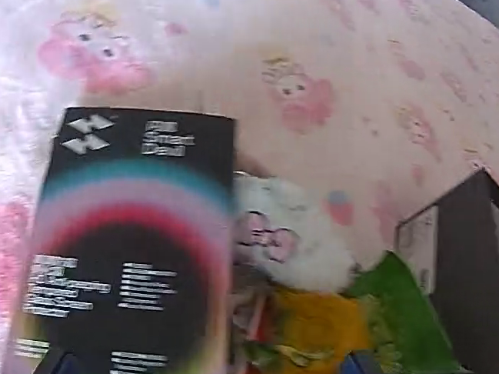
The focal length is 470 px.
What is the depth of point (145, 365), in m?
0.192
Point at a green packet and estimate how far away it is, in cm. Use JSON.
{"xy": [408, 318], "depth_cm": 27.7}
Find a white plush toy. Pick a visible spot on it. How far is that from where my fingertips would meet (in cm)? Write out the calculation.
Where the fingertips would meet: pixel (205, 361), depth ~ 13.1 cm
White plush toy: pixel (297, 228), depth ~ 25.0 cm
Ahead = object depth - fingertip depth = 25.0 - 13.1 = 11.9 cm
Right of the fingertips ~ 4.9 cm
Down from the fingertips ~ -3.9 cm
Straight-line distance = sqrt(ahead**2 + right**2 + down**2) = sqrt(11.9**2 + 4.9**2 + (-3.9)**2) = 13.4 cm
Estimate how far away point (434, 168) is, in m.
0.500
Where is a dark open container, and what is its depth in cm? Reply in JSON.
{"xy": [494, 271], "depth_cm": 28.1}
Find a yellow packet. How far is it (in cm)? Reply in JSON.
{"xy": [312, 342], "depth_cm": 24.9}
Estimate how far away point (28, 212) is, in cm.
22.8
